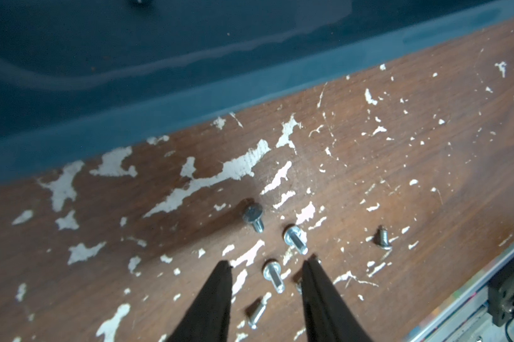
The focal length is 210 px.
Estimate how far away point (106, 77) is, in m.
0.081
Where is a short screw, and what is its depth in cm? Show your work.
Position in the image: (254, 210)
Opposite edges: (252, 203), (253, 228)
Apparent span = √((253 - 252)² + (228 - 203)²) = 25 px
Physical span ≈ 1.3 cm
Distance = focal length · physical span / apparent span = 210 · 1.3 / 25 = 10.9 cm
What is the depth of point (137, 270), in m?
0.103
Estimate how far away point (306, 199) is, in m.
0.129
